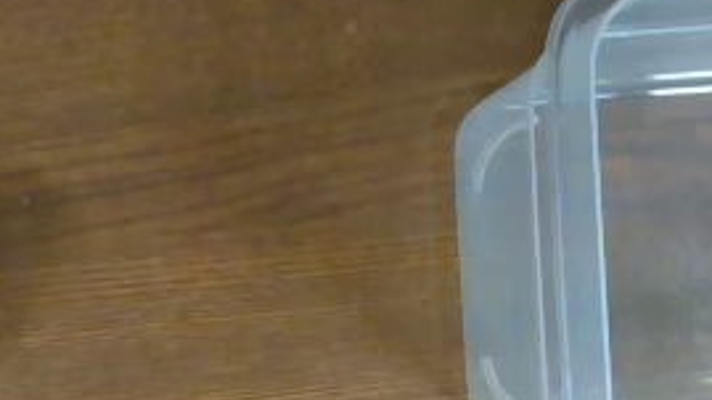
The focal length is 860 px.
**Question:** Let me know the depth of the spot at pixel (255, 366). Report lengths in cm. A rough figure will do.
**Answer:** 27 cm

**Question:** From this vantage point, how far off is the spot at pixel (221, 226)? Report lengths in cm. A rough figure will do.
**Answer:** 27 cm

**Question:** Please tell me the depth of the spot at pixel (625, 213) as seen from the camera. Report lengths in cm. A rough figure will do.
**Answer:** 30 cm

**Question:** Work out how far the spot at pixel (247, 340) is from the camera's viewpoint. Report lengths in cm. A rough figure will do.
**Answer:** 27 cm

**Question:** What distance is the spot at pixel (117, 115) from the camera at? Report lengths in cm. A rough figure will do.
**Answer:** 27 cm

